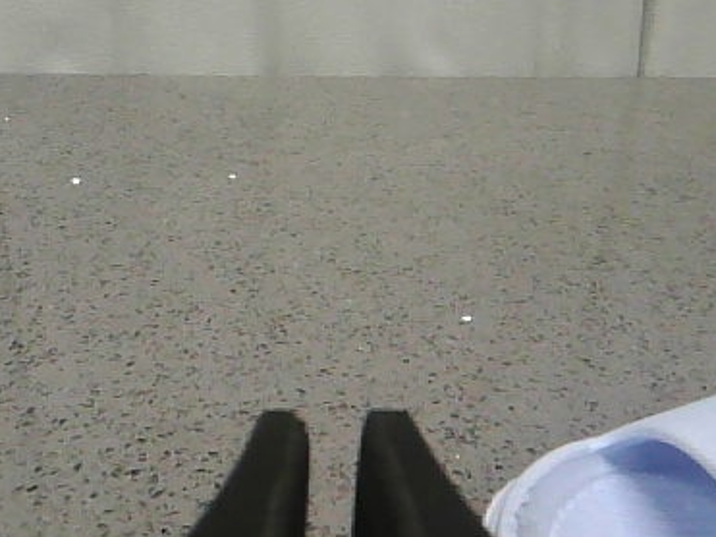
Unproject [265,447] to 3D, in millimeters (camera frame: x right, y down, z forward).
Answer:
(-10, 19, 101)

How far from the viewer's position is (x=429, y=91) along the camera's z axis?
0.595m

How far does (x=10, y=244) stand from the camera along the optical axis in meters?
0.377

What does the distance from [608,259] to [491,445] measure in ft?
0.459

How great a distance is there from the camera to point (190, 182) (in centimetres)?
44.2

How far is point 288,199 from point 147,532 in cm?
21.4

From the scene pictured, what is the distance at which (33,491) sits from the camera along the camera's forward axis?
249mm

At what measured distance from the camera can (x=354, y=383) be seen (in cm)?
29.9

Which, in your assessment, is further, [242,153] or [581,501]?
[242,153]

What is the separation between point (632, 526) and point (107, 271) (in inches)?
8.55

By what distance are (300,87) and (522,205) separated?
21.2 centimetres

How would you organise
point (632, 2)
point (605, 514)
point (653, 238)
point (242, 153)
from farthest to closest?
point (632, 2), point (242, 153), point (653, 238), point (605, 514)

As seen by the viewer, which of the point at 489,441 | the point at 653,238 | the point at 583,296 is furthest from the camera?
the point at 653,238

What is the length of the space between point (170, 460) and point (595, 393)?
0.131m

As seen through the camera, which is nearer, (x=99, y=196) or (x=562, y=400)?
(x=562, y=400)

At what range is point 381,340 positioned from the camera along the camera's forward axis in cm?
32.3

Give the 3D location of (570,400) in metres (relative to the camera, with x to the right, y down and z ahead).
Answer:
(0.065, 0.040, 0.296)

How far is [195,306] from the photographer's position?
339mm

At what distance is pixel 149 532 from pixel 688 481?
130 mm

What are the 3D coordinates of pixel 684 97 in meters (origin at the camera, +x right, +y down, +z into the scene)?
(0.206, -0.108, 0.603)

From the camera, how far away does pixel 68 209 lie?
410 millimetres

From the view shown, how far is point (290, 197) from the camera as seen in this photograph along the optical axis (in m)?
0.431

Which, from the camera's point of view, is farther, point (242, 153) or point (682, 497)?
point (242, 153)
